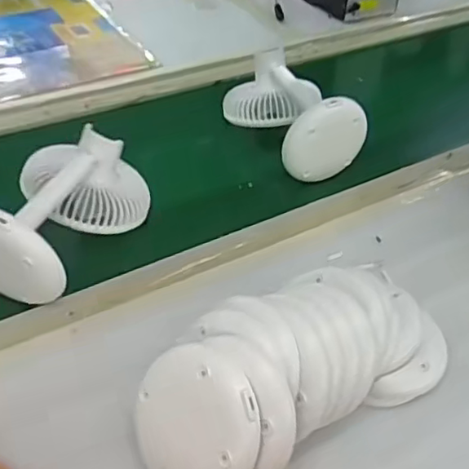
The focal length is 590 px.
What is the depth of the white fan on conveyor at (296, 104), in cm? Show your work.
Edge pixels: (237, 85), (346, 167)
Actual size: about 17.4 cm
Size in pixels = sqrt((346 - 237)^2 + (167 - 85)^2) = 136 px
Distance = focal length * actual size / size in pixels = 590 * 17.4 / 136 = 75.5 cm
